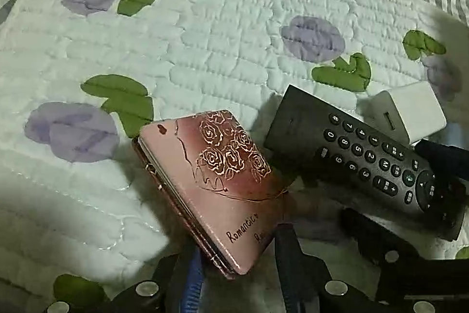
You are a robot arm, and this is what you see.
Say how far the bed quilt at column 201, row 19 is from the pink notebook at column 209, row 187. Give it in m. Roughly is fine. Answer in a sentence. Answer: In the real scene, the bed quilt at column 201, row 19 and the pink notebook at column 209, row 187 are separated by 0.13 m, point to point.
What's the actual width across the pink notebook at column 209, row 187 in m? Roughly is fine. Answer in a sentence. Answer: Edge to edge, the pink notebook at column 209, row 187 spans 0.06 m.
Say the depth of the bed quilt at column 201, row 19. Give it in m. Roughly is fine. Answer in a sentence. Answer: By my estimate, the bed quilt at column 201, row 19 is 0.18 m from the camera.
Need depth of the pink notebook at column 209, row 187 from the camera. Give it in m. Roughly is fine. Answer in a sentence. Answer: The distance between the camera and the pink notebook at column 209, row 187 comes out to 0.11 m.
